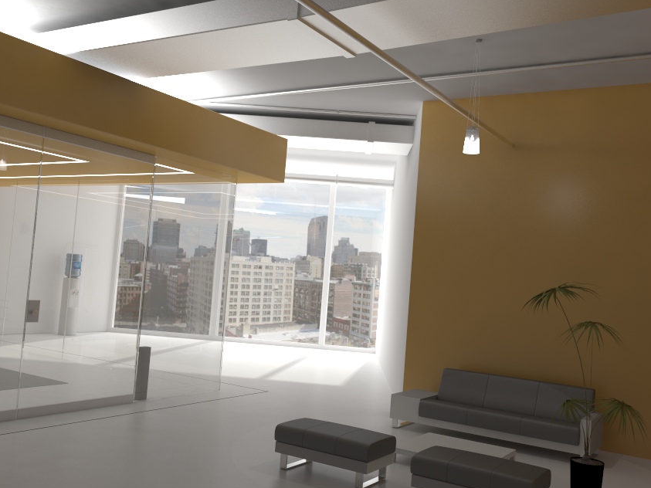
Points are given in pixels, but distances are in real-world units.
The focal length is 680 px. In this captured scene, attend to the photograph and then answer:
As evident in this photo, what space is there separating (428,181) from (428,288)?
5.00 feet

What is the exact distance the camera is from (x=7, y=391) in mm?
7430

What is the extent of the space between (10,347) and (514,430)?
570 centimetres

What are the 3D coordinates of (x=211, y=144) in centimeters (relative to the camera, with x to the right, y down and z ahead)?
(-156, -137, 934)

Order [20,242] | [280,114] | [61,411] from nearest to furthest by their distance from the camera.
[20,242] < [61,411] < [280,114]

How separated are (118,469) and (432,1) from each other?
15.6ft

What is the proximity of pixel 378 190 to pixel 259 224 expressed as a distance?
3.24m

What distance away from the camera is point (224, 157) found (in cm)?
959

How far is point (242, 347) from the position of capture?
16.7m

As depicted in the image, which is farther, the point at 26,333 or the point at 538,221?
the point at 538,221

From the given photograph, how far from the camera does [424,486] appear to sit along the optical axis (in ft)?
18.5

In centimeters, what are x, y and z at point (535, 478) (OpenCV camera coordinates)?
(161, 179, 527)

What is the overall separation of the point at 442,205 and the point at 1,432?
618 centimetres

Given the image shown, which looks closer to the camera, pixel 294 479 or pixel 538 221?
pixel 294 479

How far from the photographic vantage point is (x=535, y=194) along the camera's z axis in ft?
29.6

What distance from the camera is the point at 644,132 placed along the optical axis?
27.6ft

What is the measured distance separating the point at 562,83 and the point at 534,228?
1872 millimetres

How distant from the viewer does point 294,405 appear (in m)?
9.66

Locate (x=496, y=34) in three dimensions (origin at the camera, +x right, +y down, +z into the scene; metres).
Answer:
(1.79, -2.20, 7.20)

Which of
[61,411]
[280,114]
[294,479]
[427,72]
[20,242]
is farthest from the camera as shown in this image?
[280,114]

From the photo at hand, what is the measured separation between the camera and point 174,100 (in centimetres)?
873

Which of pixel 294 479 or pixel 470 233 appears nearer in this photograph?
pixel 294 479

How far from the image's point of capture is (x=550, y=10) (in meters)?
5.44
